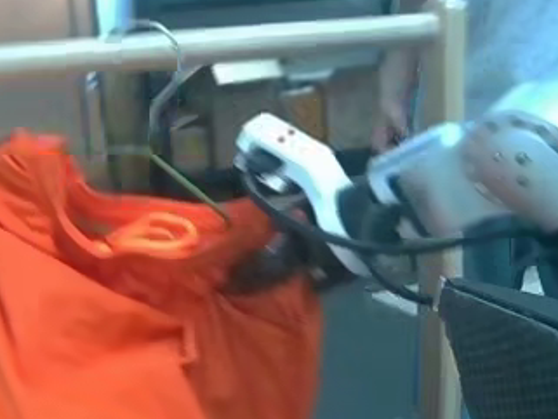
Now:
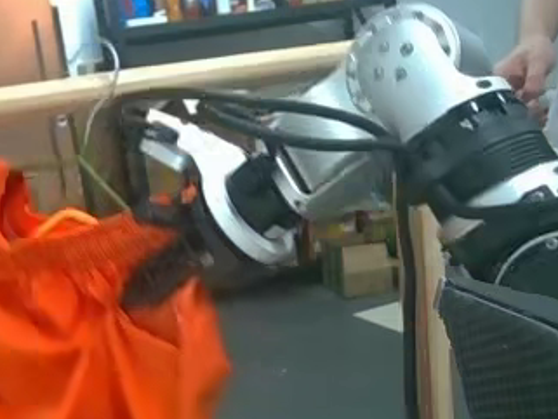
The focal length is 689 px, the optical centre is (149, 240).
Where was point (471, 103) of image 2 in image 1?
moved
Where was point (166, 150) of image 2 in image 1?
moved
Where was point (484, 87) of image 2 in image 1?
moved
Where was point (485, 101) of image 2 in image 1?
moved
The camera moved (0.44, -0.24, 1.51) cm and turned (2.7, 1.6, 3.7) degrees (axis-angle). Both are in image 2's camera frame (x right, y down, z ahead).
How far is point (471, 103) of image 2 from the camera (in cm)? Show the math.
Same point in image 1: it moved, so can't triangulate
Estimated depth ≈ 29.4 cm
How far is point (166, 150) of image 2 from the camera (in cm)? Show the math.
Same point in image 1: it moved, so can't triangulate
Estimated depth ≈ 39.6 cm
